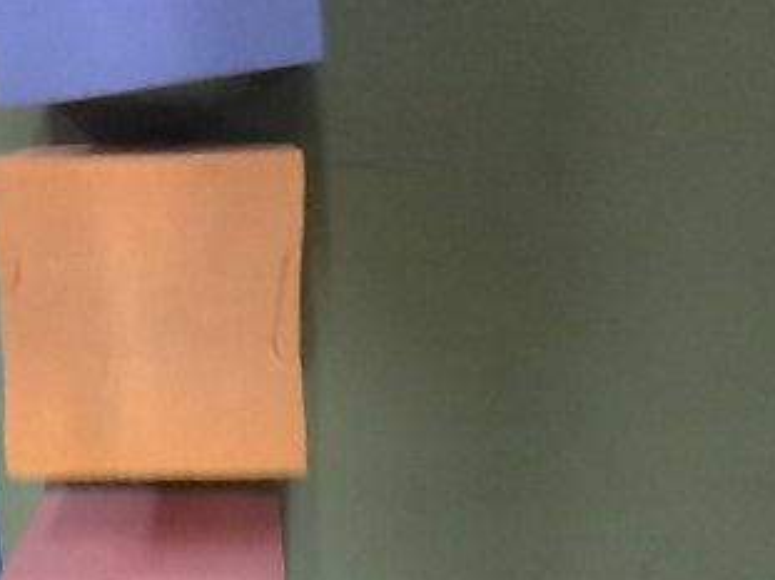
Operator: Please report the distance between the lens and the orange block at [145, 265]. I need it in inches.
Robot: About 8.5 inches.
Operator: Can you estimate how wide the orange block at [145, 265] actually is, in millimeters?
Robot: About 56 millimeters.
